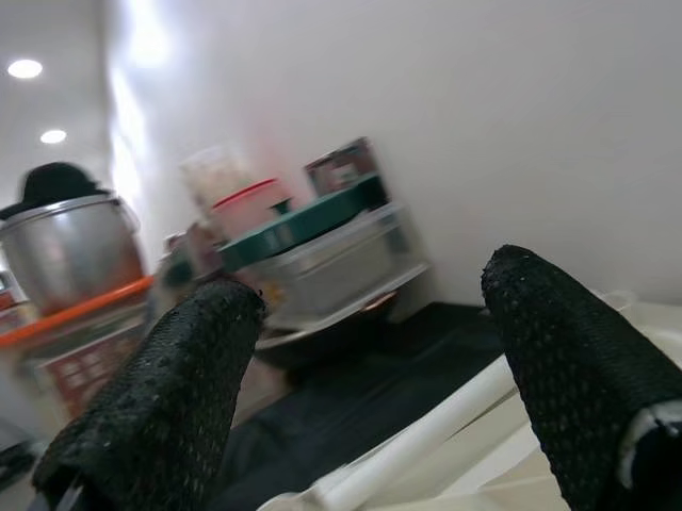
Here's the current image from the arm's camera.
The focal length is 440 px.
| the spot at [492, 457] vs the spot at [234, 359] nearer | The spot at [234, 359]. |
| more distant of the spot at [314, 261] / the spot at [233, 389] | The spot at [314, 261]. |
| closer one (the spot at [78, 378], the spot at [579, 334]) | The spot at [579, 334]. |
| the spot at [317, 179] camera distance | 40.5 in. |
